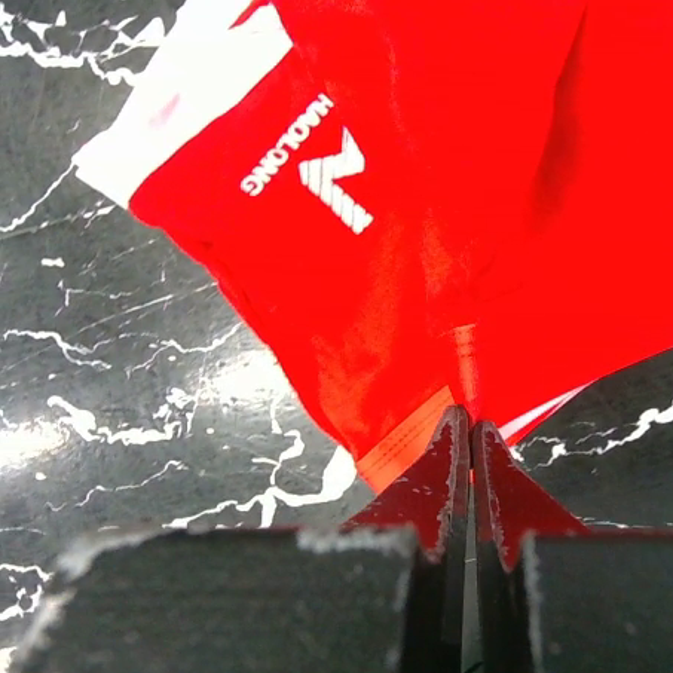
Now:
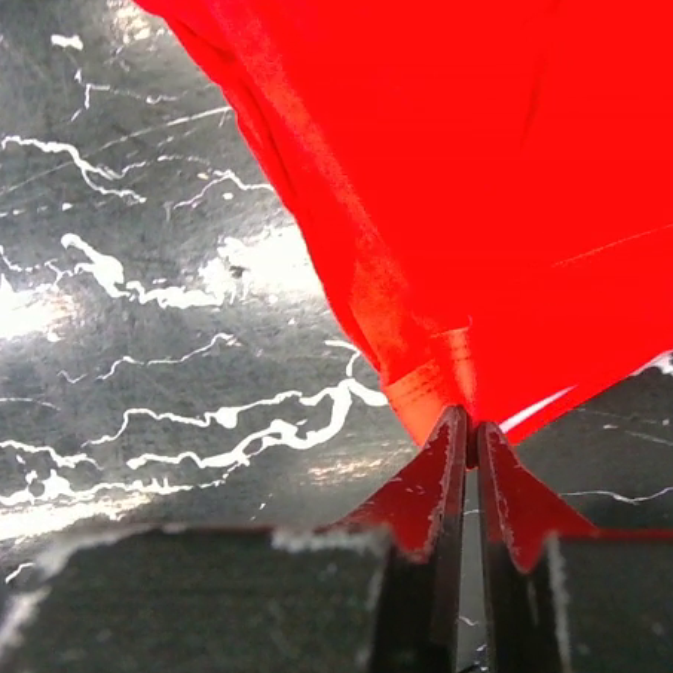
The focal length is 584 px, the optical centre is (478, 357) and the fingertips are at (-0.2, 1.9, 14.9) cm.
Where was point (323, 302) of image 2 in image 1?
[248, 428]
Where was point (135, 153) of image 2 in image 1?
[103, 334]
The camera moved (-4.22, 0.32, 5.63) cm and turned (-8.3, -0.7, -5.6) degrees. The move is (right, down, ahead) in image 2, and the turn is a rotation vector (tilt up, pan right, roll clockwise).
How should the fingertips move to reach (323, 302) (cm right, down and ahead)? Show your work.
Same point in image 1: (248, 428)
Lens distortion: small
With the camera's turn undone = (248, 428) rotated by (8.3, 0.7, 5.6) degrees = (256, 321)
Disparity in x = 256 - 323 = -67 px
Pixels from centre = 256 - 478 = -222 px
Depth = (focal length * move right - pixels from centre * move ahead) / disparity = (584 * (-4.22) - (-222) * 5.63) / (-67) = (-2464.48 - (-1249.86)) / (-67) = -1214.62 / (-67) = 18.1 cm
Right of the camera = (x - centre x) * depth / focal length = (323 - 478) * 18.1 / 584 = -4.8 cm
Down from the camera = (y - centre y) * depth / focal length = (302 - 357) * 18.1 / 584 = -1.7 cm
From the fingertips = (right, down, depth) - fingertips = (-4.8, -1.7, 18.1) - (-0.2, 1.9, 14.9) = (-4.6, -3.6, 3.2) cm
Would the fingertips close on that exact spot? no
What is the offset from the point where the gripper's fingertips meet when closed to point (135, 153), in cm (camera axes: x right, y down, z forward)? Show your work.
Same point in image 1: (103, 334)
Lens distortion: small
With the camera's turn undone = (103, 334) rotated by (8.3, 0.7, 5.6) degrees = (114, 212)
Disparity in y = 212 - 153 = 59 px
Pixels from centre = 212 - 357 = -145 px
Depth = (focal length * move down - pixels from centre * move ahead) / disparity = (584 * 0.32 - (-145) * 5.63) / 59 = (186.88 - (-816.35)) / 59 = 1003.23 / 59 = 17.0 cm
Right of the camera = (x - centre x) * depth / focal length = (135 - 478) * 17.0 / 584 = -10.0 cm
Down from the camera = (y - centre y) * depth / focal length = (153 - 357) * 17.0 / 584 = -5.9 cm
From the fingertips = (right, down, depth) - fingertips = (-10.0, -5.9, 17.0) - (-0.2, 1.9, 14.9) = (-9.8, -7.8, 2.1) cm
Would the fingertips close on that exact spot? no
